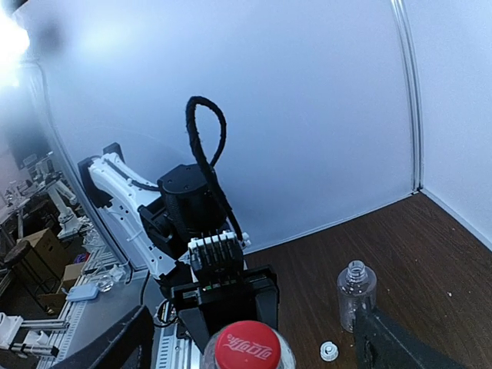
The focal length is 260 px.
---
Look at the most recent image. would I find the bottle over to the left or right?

Right.

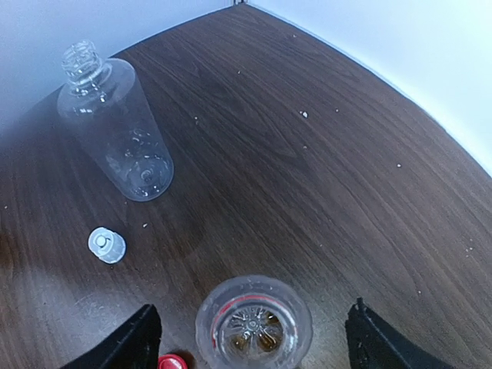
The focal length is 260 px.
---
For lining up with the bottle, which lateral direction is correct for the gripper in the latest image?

Left.

